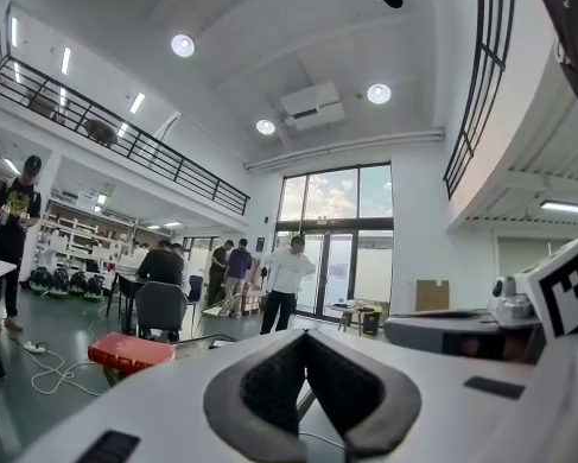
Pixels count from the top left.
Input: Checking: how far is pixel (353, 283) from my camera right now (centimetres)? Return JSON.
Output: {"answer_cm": 402.6}
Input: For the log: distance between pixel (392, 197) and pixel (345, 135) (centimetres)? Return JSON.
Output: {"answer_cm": 224.2}
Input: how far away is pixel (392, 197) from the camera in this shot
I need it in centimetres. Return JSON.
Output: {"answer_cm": 402.9}
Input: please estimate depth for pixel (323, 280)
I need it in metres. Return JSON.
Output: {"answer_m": 4.389}
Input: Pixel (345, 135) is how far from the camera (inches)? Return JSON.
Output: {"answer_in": 186.1}
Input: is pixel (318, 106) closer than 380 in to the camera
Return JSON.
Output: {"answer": true}
